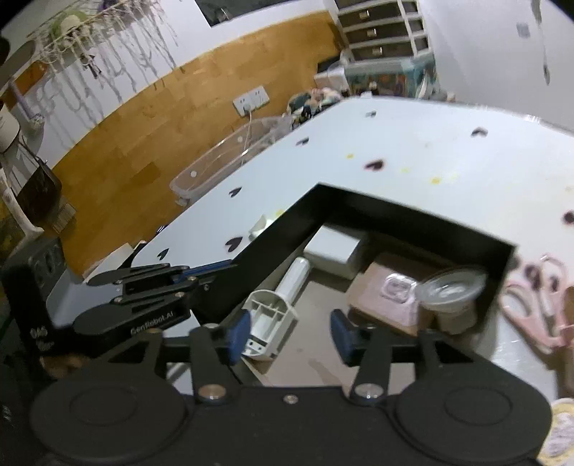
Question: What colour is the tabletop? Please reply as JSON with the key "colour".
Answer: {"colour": "white"}

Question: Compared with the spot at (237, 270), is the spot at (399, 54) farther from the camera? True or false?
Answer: true

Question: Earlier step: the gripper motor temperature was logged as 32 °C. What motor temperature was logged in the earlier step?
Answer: 32 °C

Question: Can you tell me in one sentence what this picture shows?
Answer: A black robot gripper is at the edge of an open box holding several small items on a white table, with another robot arm to the left and a wooden panel behind.

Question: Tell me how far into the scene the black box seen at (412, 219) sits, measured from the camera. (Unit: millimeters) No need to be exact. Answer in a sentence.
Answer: The scene depth at the black box seen at (412, 219) is 197 mm.

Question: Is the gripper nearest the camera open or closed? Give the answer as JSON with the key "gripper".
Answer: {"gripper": "open"}

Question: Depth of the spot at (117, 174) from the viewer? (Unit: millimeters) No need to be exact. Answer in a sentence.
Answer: The spot at (117, 174) lies at roughly 894 mm from the camera.

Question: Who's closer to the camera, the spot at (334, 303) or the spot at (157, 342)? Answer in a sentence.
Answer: For the spot at (334, 303) versus the spot at (157, 342), closer to the camera is the spot at (157, 342).

